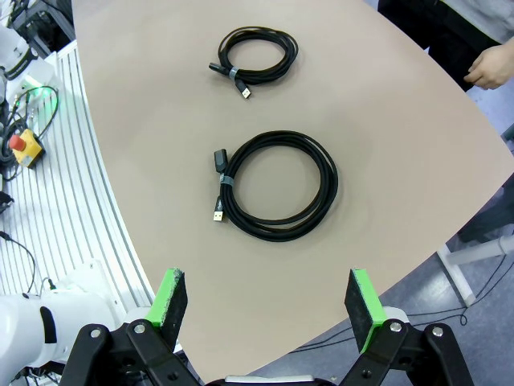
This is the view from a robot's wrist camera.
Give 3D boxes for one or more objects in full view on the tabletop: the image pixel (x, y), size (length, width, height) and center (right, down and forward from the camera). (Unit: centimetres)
- coiled black USB cable: [298, 226]; [15.9, 14.9, 2.1]; [2.4, -1.2, 37.8] cm
- coiled black USB cable: [241, 78]; [13.9, 13.9, 2.2]; [-0.6, -23.1, 45.4] cm

